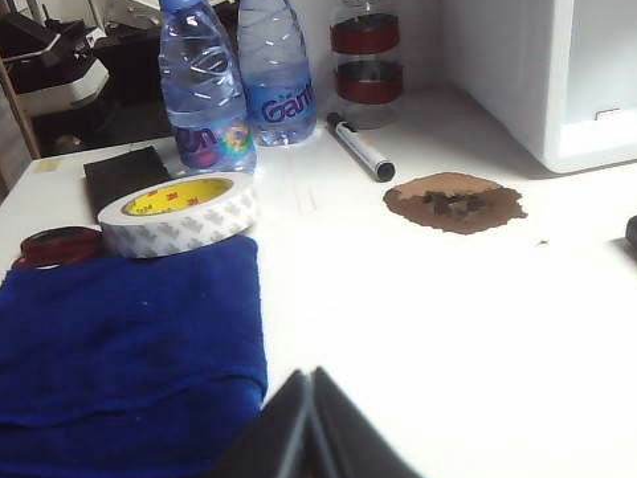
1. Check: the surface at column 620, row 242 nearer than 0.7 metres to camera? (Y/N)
Y
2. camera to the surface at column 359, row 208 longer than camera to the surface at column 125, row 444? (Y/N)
Y
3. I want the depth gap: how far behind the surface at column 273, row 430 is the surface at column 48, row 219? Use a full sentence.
Along the depth axis, the surface at column 48, row 219 lies beyond the surface at column 273, row 430 by 0.460 metres.
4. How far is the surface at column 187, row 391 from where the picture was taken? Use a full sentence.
The depth of the surface at column 187, row 391 is 0.313 metres.
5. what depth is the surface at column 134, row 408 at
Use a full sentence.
The surface at column 134, row 408 is at a depth of 0.309 metres.
